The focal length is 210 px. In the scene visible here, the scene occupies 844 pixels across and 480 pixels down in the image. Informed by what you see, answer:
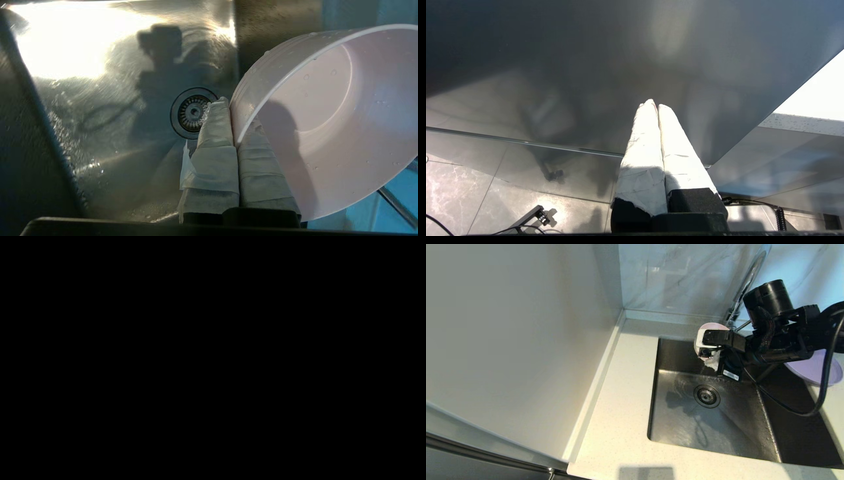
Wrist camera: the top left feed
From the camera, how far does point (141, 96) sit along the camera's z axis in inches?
16.30

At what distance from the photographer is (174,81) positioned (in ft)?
1.410

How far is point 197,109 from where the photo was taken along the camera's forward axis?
0.466 metres

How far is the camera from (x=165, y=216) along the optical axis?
0.490 meters

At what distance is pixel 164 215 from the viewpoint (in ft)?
1.602

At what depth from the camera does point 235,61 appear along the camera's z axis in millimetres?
458

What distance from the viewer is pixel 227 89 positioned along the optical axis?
0.476 m
